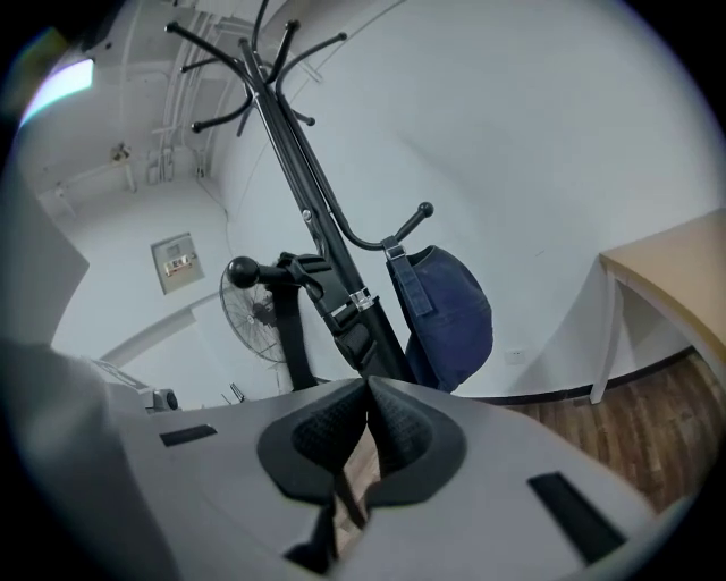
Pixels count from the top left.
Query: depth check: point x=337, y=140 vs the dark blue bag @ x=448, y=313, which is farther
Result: point x=337, y=140
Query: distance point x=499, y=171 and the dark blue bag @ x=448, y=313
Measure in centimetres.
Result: ~63.4 cm
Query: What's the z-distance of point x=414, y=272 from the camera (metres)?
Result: ~0.193 m
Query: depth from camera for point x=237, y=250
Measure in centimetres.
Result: ~178.2 cm
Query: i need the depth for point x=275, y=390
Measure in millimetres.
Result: ~1806 mm
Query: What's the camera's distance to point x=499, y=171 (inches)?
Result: ~17.1 in
